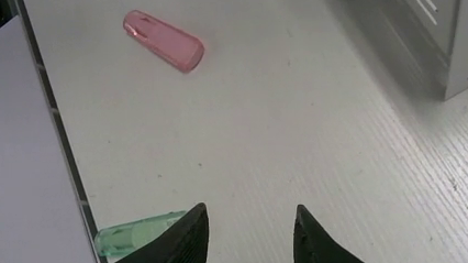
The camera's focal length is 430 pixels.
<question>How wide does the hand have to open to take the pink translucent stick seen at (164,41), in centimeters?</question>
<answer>About 2.6 centimetres.</answer>
